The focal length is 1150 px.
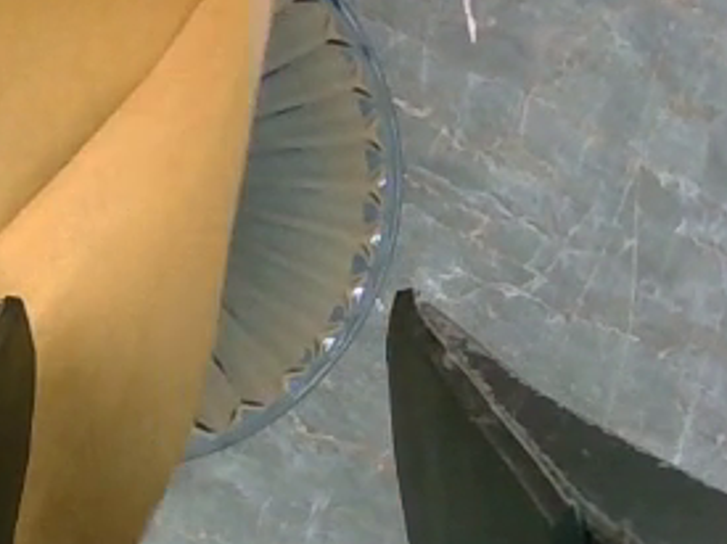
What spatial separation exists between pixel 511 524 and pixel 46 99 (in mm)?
87

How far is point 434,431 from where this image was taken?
123 mm

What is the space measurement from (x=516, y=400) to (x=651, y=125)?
0.32 m

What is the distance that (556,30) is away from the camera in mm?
401

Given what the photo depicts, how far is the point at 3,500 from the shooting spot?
125mm

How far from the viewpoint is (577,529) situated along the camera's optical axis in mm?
81

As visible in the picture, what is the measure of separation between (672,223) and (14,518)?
1.078ft

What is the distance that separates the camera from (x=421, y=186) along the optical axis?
38.2 centimetres

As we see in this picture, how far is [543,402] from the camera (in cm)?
11.1

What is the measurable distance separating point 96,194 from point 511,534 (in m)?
0.08

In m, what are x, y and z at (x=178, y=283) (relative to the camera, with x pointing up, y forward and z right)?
(-0.001, 0.137, -0.023)

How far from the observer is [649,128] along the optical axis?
0.42m

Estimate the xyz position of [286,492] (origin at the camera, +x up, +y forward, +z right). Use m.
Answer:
(-0.069, 0.365, -0.025)

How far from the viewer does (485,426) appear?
0.339ft

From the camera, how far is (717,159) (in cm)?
42.7

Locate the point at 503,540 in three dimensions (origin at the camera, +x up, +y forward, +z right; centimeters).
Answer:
(-2.1, 9.5, 1.1)
